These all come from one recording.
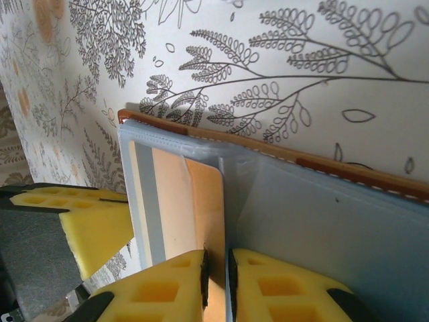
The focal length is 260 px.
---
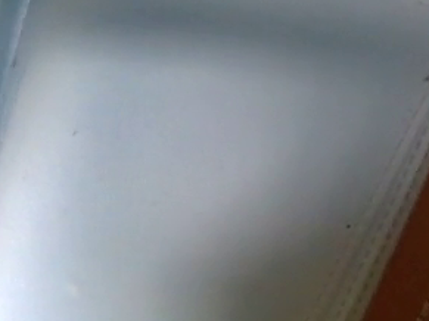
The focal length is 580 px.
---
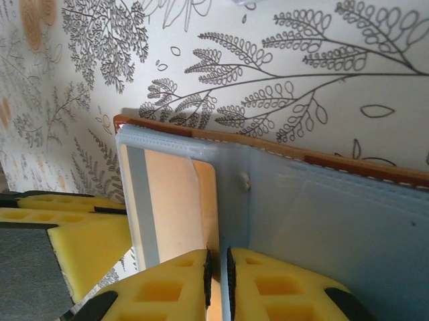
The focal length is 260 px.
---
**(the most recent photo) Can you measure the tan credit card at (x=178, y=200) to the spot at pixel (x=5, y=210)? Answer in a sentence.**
The distance separating the tan credit card at (x=178, y=200) and the spot at pixel (x=5, y=210) is roughly 3.5 inches.

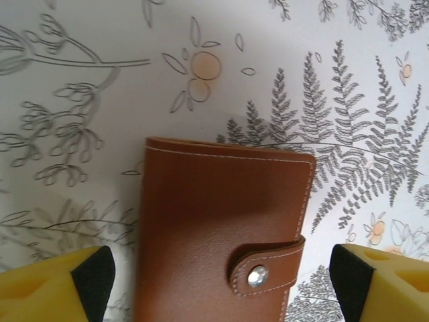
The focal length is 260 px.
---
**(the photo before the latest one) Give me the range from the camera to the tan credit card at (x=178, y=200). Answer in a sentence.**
The picture puts the tan credit card at (x=178, y=200) at a depth of 4.0 inches.

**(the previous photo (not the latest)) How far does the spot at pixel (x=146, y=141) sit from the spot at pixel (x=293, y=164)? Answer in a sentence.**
A straight line from the spot at pixel (x=293, y=164) to the spot at pixel (x=146, y=141) would be 2.3 inches long.

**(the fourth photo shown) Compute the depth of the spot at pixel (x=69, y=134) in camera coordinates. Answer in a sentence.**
The distance from the camera to the spot at pixel (x=69, y=134) is 3.6 inches.

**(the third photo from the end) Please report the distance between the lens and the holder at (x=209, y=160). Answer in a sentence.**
The scene depth at the holder at (x=209, y=160) is 3.3 inches.

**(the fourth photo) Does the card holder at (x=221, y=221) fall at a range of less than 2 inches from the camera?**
no

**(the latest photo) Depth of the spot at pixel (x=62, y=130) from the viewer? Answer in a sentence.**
The depth of the spot at pixel (x=62, y=130) is 3.5 inches.

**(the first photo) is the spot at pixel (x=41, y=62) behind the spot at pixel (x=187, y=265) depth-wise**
yes

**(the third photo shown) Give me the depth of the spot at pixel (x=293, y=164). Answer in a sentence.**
The range from the camera to the spot at pixel (x=293, y=164) is 2.8 inches.

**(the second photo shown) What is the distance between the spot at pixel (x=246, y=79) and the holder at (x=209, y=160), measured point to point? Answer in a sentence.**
Between the spot at pixel (x=246, y=79) and the holder at (x=209, y=160), the distance is 0.5 inches.

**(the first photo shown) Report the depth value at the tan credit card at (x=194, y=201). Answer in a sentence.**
The tan credit card at (x=194, y=201) has a depth from the camera of 3.7 inches.

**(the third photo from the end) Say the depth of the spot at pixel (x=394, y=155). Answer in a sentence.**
The spot at pixel (x=394, y=155) lies at roughly 3.1 inches from the camera.

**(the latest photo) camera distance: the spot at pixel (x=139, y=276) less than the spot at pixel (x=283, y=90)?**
yes

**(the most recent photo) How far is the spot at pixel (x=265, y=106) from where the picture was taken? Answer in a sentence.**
In camera coordinates, the spot at pixel (x=265, y=106) has a depth of 4.7 inches.

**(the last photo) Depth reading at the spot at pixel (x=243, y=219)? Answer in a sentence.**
The picture puts the spot at pixel (x=243, y=219) at a depth of 3.9 inches.

